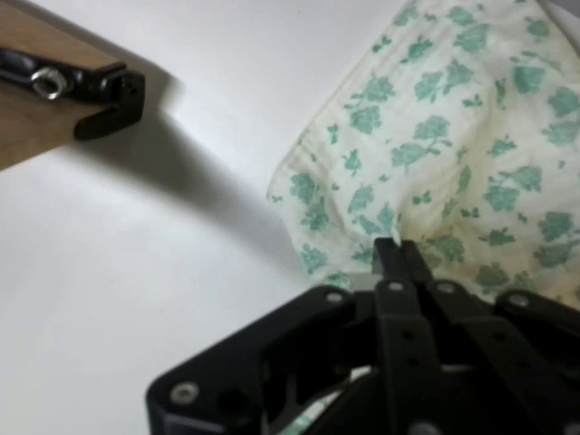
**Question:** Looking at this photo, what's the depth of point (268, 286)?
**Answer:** 23.3 centimetres.

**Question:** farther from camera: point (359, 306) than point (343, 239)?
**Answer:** No.

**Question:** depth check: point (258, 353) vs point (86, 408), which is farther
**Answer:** Point (86, 408).

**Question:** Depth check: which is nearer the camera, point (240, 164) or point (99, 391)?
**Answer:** Point (240, 164).

